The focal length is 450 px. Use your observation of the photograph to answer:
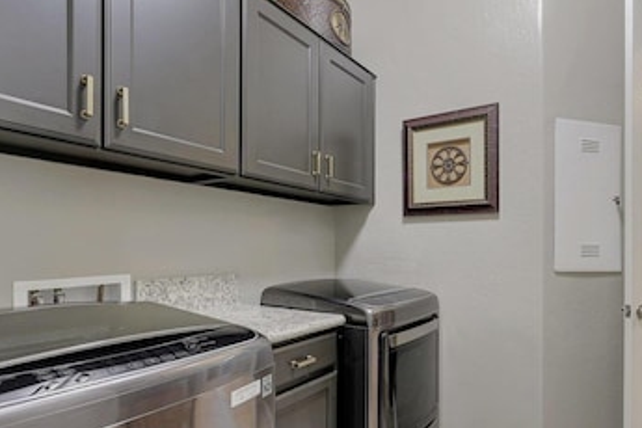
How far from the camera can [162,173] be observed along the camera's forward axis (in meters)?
1.87

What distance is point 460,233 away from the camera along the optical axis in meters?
2.29

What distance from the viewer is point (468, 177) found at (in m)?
2.27

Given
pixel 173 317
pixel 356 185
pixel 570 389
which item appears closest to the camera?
pixel 173 317

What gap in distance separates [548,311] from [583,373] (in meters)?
0.38

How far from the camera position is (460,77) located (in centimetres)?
237

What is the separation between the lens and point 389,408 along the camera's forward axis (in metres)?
1.73

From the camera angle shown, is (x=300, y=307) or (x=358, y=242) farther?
(x=358, y=242)

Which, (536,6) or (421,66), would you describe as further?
(421,66)

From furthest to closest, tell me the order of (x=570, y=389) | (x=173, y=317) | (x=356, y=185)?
(x=356, y=185)
(x=570, y=389)
(x=173, y=317)

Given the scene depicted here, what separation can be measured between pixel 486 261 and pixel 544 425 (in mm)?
844

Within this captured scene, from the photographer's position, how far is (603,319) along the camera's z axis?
6.57 ft

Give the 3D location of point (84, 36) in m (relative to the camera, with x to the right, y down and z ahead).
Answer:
(-0.60, -0.46, 1.38)

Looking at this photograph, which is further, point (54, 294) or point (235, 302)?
point (235, 302)

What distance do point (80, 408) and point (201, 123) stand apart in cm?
107

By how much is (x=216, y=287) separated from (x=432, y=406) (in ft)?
3.93

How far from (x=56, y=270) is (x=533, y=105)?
2061 millimetres

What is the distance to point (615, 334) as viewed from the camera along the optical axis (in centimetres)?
201

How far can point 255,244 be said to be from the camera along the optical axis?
91.6 inches

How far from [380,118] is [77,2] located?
5.38ft

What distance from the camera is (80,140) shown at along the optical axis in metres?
1.38

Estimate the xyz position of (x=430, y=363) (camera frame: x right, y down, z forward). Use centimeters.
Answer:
(56, 76, 211)

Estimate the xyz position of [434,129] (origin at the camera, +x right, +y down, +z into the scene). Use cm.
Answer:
(64, -45, 243)
